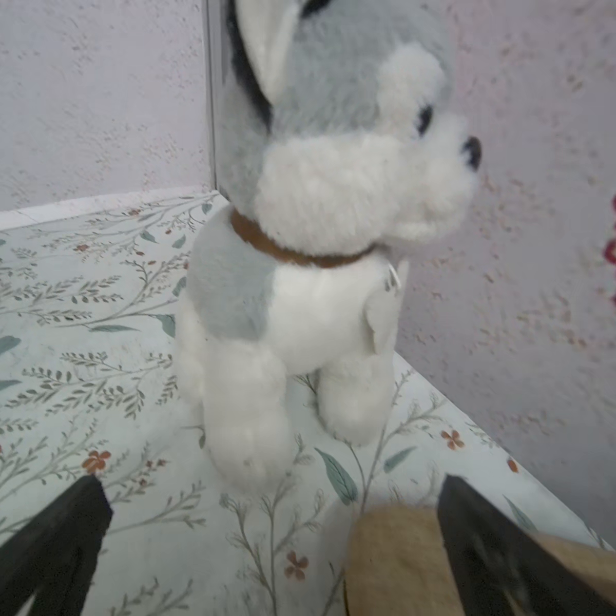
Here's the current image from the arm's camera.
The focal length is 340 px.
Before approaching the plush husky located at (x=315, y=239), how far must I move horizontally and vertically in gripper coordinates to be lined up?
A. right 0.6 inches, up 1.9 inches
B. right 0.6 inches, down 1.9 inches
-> A
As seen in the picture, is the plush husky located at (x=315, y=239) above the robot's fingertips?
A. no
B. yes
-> B
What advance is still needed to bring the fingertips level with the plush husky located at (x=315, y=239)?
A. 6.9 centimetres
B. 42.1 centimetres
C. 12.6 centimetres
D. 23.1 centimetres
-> A
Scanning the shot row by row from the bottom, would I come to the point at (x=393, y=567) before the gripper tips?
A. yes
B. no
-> A
